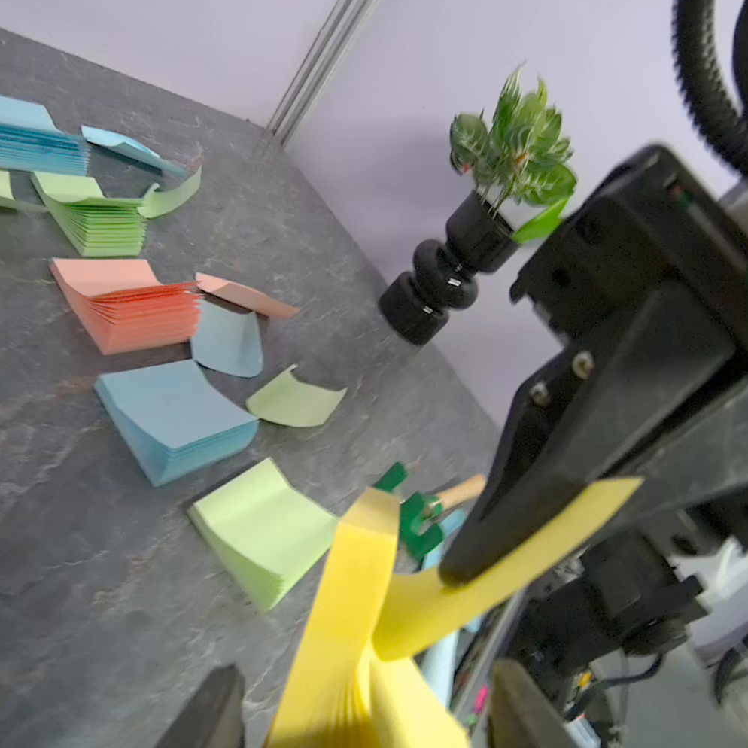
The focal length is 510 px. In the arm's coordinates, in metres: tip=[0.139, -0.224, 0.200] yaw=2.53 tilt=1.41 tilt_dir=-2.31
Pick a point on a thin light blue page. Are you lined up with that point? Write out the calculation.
Thin light blue page: at (225, 341)
Going straight down, the gripper lands: below the picture
Offset right in the picture ≈ -0.007 m
Offset up in the picture ≈ 0.329 m
Picture right, in the arm's axes = (cos(yaw), sin(yaw)) = (cos(2.53), sin(2.53)) = (-0.819, 0.574)
Picture up, in the arm's axes = (-sin(yaw), cos(yaw)) = (-0.574, -0.819)
Move = offset right × picture right + offset up × picture up = -0.007 × (-0.819, 0.574) + 0.329 × (-0.574, -0.819) = (-0.183, -0.273) m
Target = tip + move = (0.139, -0.224) + (-0.183, -0.273) = (-0.044, -0.497) m
Distance to move = √((-0.183)² + (-0.273)²) = 0.329 m
Lined up (within 0.02 m)? 0.329 ≥ 0.02, so no
